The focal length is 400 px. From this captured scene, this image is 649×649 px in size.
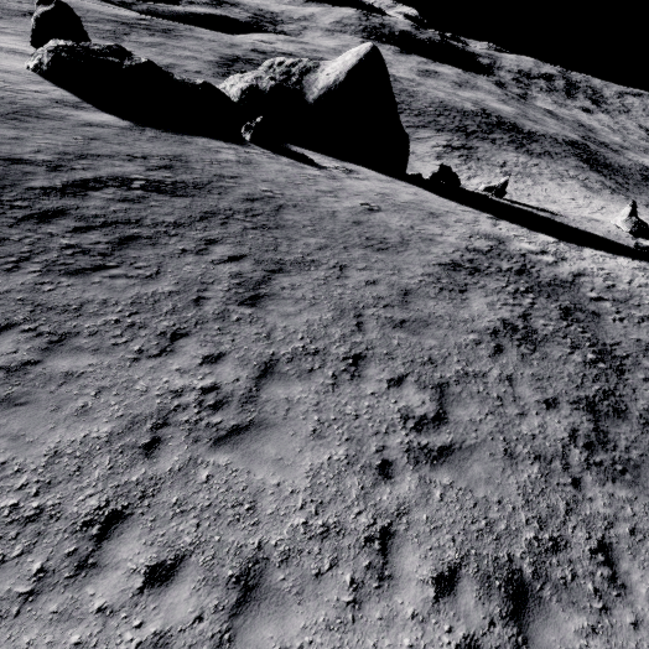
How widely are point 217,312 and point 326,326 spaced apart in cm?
271

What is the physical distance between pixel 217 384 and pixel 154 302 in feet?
9.40

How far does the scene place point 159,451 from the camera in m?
6.50

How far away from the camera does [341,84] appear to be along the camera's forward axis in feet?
84.3

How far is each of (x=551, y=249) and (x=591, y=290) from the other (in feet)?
13.4

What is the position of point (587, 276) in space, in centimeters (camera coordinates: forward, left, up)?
(1714, -1120, 201)

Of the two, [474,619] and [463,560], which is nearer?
[474,619]

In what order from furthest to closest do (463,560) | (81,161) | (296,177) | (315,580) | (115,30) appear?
(115,30)
(296,177)
(81,161)
(463,560)
(315,580)

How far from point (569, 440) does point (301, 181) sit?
14.0 m

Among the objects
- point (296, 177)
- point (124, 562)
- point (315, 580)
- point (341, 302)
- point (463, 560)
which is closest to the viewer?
point (124, 562)

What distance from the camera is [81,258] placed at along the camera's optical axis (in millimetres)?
9820

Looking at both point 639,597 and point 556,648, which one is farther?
point 639,597

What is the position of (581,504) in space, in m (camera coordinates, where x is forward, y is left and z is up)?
(7.67, -4.99, -3.51)

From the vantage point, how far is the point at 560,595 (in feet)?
20.3

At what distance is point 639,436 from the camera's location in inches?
381

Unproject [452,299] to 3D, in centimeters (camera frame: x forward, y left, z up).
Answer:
(1274, -407, 79)

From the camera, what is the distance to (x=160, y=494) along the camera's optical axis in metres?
5.95

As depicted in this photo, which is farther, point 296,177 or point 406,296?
point 296,177

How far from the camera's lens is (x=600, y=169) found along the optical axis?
231 feet

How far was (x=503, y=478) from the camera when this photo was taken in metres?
7.72

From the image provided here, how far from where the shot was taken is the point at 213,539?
18.5 ft

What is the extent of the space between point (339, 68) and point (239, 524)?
92.8 feet

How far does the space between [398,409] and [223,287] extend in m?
5.36
